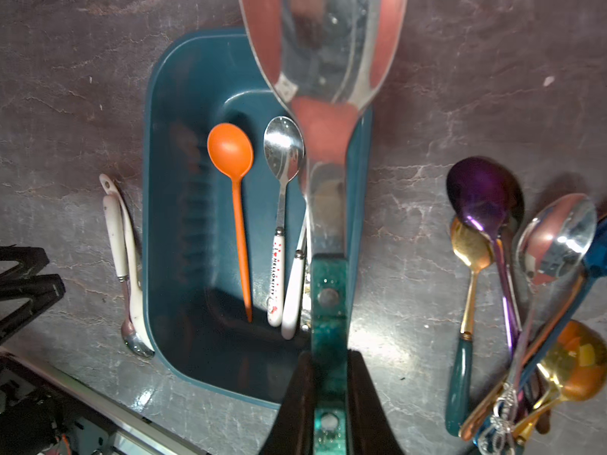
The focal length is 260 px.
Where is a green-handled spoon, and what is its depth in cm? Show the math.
Location: (472, 250)
Edges: (467, 412), (471, 229)
Size in pixels = √((471 - 467)² + (412 - 229)²) = 183 px
True size ≈ 14.6 cm
Distance = focal length × true size / size in pixels = 260 × 14.6 / 183 = 20.7 cm
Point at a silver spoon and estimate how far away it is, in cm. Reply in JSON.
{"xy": [282, 136], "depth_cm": 21.8}
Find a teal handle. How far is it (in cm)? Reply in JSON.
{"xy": [459, 391], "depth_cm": 21.4}
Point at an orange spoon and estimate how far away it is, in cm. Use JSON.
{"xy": [229, 144], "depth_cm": 22.6}
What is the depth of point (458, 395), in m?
0.21
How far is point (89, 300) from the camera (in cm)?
30.5
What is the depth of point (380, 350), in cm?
23.5
